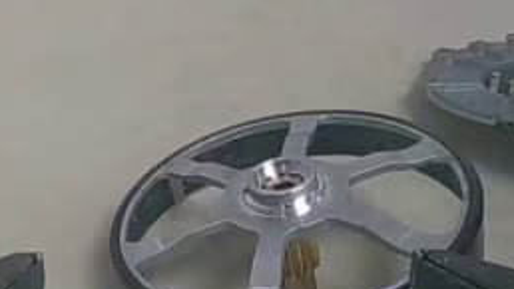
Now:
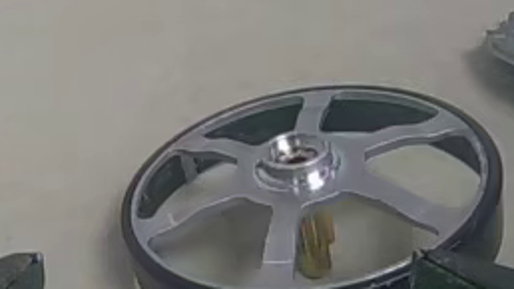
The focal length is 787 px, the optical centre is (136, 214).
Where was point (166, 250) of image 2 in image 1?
[154, 274]
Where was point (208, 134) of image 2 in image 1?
[195, 158]
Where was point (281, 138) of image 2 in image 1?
[268, 164]
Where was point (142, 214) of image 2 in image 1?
[130, 237]
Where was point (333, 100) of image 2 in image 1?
[319, 125]
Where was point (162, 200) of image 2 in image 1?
[150, 223]
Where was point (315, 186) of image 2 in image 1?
[301, 212]
